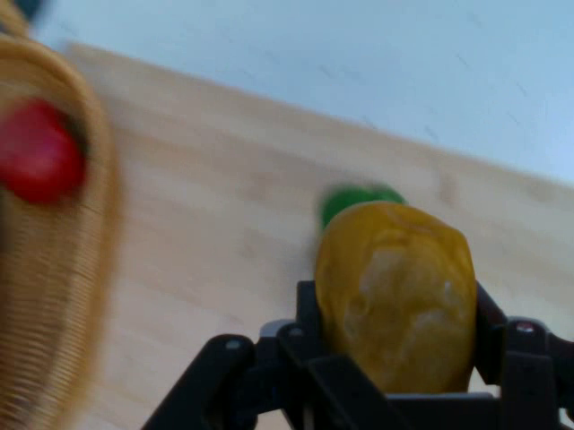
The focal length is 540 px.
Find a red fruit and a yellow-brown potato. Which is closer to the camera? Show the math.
Red fruit: pixel (42, 165), depth ≈ 39.0 cm
Yellow-brown potato: pixel (395, 282), depth ≈ 14.9 cm
Comparison: 14.9 < 39.0
Closer to the camera: yellow-brown potato
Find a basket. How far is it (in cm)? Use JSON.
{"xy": [52, 244], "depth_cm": 41.6}
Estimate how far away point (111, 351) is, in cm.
37.7
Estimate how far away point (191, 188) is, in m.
0.424
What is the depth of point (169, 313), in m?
0.384
